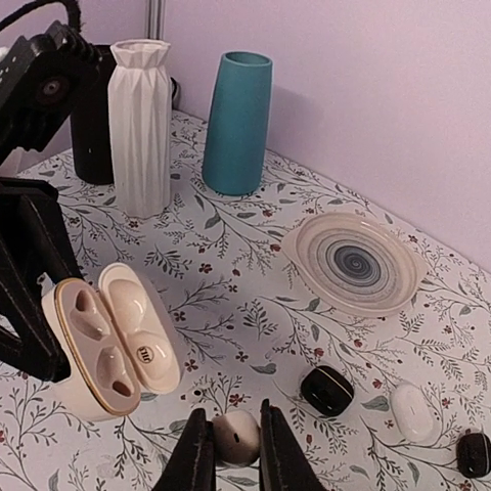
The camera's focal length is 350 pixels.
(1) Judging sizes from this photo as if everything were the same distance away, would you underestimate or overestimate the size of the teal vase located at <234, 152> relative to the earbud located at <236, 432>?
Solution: underestimate
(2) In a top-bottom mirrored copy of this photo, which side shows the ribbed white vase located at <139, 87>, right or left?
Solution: left
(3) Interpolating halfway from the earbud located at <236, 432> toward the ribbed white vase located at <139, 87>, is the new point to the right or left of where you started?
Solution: left
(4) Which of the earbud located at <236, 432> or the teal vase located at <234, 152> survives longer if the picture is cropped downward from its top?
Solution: the earbud
